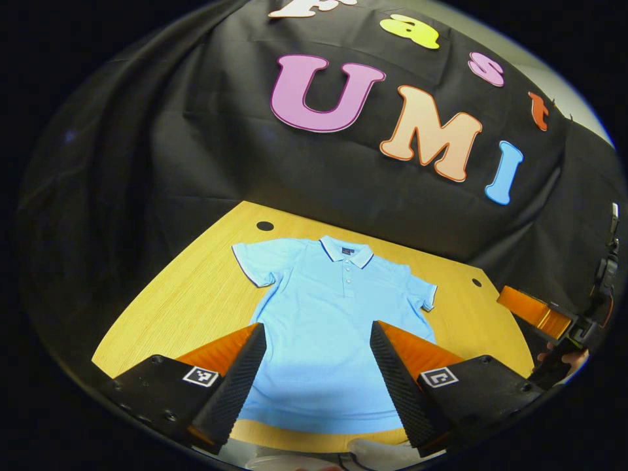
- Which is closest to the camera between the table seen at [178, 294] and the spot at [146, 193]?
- The table seen at [178, 294].
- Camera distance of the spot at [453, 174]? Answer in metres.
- 0.530 metres.
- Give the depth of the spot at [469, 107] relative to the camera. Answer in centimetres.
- 38.0 centimetres.
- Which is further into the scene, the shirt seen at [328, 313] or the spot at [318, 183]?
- The spot at [318, 183].
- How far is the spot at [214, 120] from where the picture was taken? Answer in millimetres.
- 505 millimetres.
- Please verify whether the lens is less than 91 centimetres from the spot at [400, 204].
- Yes.
